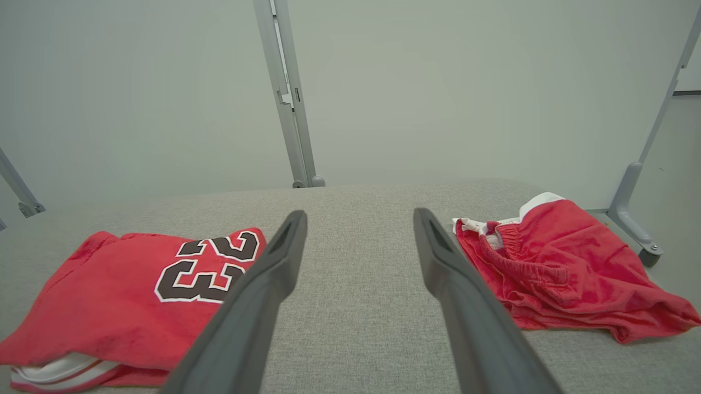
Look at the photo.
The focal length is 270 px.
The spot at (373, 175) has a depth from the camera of 32.4 inches.
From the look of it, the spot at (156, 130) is 30.5 inches from the camera.
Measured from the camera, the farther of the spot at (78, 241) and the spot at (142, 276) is the spot at (78, 241).
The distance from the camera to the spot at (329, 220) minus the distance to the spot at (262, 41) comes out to -10.3 inches.
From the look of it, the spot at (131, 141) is 31.3 inches from the camera.
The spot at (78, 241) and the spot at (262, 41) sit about 21.8 inches from each other.
